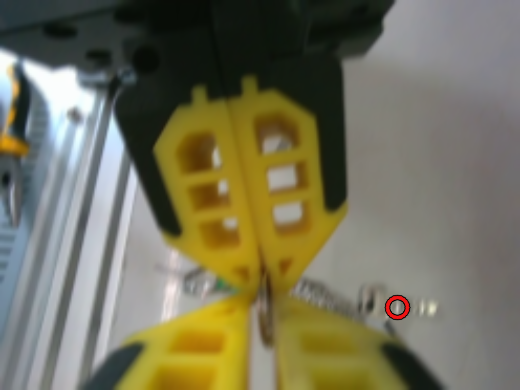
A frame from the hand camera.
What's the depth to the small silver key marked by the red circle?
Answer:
22.7 cm
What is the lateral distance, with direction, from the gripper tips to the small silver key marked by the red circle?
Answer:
right 9.7 cm
